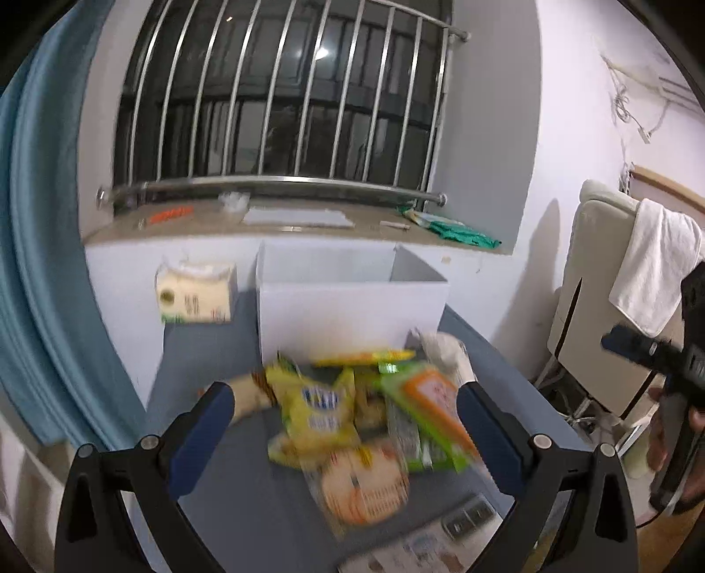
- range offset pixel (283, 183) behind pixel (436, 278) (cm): 40.6
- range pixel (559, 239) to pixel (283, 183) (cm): 103.1
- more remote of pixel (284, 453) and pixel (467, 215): pixel (467, 215)
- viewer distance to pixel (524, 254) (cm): 74.0
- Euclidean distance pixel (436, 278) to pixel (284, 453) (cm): 34.5
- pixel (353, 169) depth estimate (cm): 93.5
